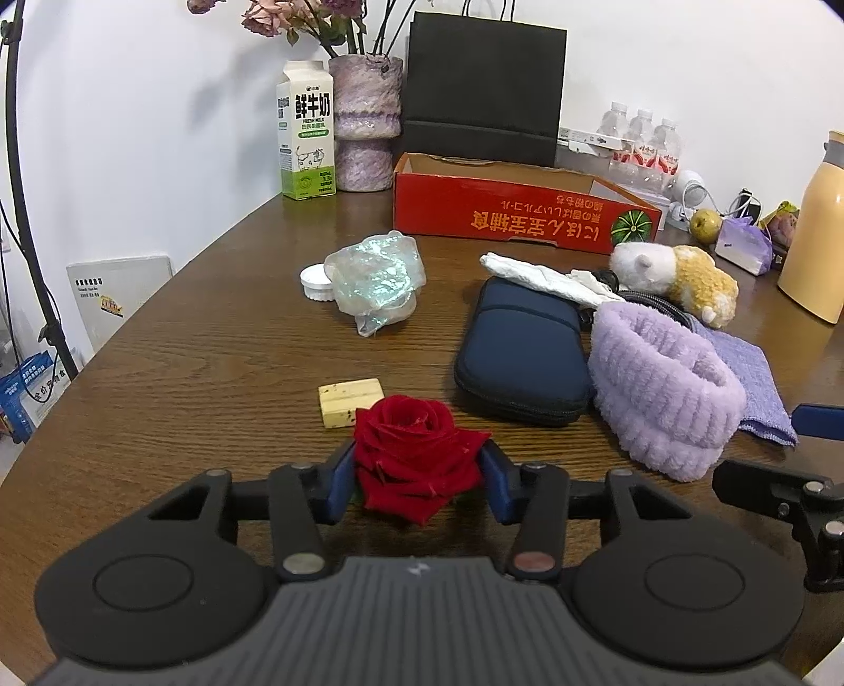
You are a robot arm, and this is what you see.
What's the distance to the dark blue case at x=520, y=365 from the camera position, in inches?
7.5 in

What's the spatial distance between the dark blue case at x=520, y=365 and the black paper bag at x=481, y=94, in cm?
52.9 cm

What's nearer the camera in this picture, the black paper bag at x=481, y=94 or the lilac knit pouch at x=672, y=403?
The lilac knit pouch

